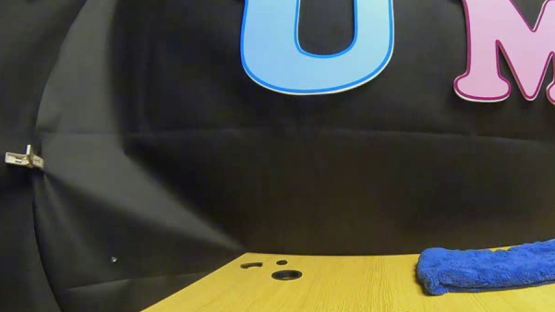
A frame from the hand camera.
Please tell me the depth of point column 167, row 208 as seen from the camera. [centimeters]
About 60.7 centimeters
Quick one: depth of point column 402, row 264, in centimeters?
About 48.5 centimeters
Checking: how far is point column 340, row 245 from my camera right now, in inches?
About 22.3 inches
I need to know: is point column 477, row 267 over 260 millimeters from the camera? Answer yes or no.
Yes
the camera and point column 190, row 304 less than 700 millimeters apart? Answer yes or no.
Yes
